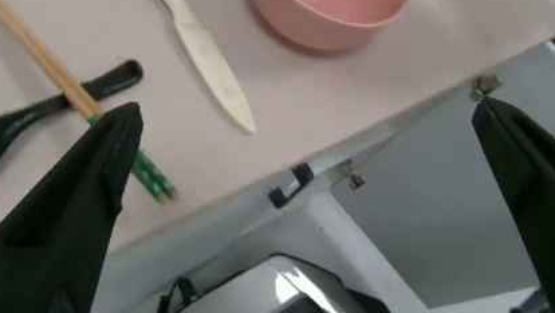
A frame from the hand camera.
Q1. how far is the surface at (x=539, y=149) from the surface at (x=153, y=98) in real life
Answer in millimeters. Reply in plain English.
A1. Measured point to point, the surface at (x=153, y=98) and the surface at (x=539, y=149) are 285 millimeters apart.

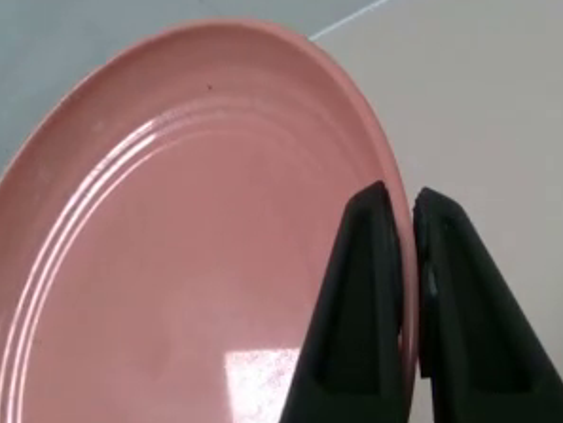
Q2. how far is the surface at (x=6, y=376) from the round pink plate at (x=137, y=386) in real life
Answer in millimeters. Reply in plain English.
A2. Measured point to point, the round pink plate at (x=137, y=386) and the surface at (x=6, y=376) are 47 millimeters apart.

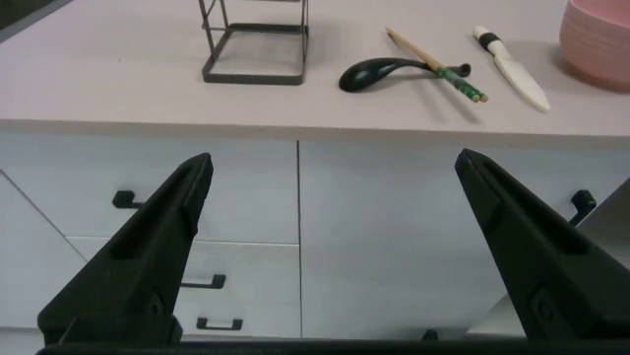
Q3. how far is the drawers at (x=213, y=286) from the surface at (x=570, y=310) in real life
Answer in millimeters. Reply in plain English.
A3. Measured point to point, the surface at (x=570, y=310) and the drawers at (x=213, y=286) are 561 millimeters apart.

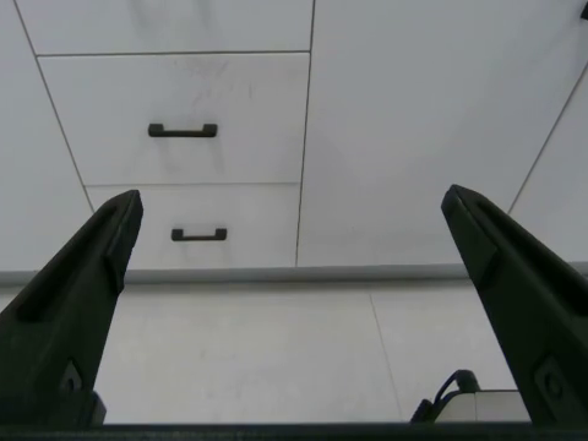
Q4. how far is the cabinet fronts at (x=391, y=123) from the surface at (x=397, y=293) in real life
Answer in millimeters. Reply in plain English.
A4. Measured point to point, the surface at (x=397, y=293) and the cabinet fronts at (x=391, y=123) are 422 millimeters apart.

